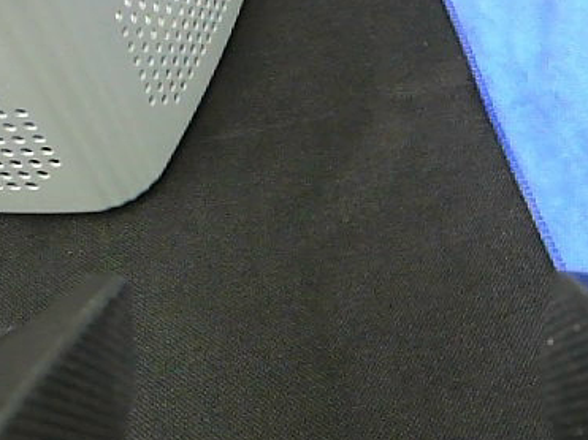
[request] left shift needed to align gripper with the grey perforated basket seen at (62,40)? Return a boolean.
[reply] true
[request] In the direction the gripper is pointing, how far off is the grey perforated basket? (in m) Reply in plain English.
[reply] To be level with the grey perforated basket, the gripper must still advance 0.236 m.
